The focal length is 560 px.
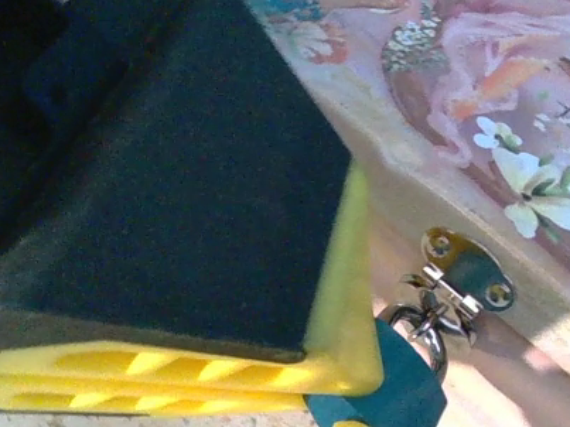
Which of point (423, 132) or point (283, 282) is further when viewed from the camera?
point (423, 132)

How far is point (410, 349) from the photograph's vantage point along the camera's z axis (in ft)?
0.344

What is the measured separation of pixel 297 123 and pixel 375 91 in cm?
5.4

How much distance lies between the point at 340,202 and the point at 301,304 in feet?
0.064

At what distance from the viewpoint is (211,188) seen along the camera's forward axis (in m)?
0.067

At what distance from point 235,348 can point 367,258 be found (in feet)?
0.107

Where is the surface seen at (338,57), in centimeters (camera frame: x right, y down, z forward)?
(1.3, -3.8, 13.6)

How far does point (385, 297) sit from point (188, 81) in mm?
86

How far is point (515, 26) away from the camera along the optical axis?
0.530ft

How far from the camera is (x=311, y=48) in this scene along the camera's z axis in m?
0.136

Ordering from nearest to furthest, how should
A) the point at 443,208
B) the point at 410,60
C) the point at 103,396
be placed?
the point at 103,396
the point at 443,208
the point at 410,60

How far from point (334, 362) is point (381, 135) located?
0.062 m

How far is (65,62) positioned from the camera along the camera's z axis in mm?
68

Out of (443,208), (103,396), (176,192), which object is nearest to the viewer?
(176,192)

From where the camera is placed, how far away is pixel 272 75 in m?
0.083

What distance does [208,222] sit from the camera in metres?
0.064

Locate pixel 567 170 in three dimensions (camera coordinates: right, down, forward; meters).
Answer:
(0.066, -0.010, 0.125)

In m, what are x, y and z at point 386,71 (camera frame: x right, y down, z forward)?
(0.025, -0.035, 0.137)

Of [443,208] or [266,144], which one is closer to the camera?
[266,144]

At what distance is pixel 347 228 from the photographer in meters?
0.081

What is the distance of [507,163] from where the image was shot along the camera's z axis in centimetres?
12.3

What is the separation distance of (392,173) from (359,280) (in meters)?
0.041

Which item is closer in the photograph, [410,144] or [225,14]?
[225,14]
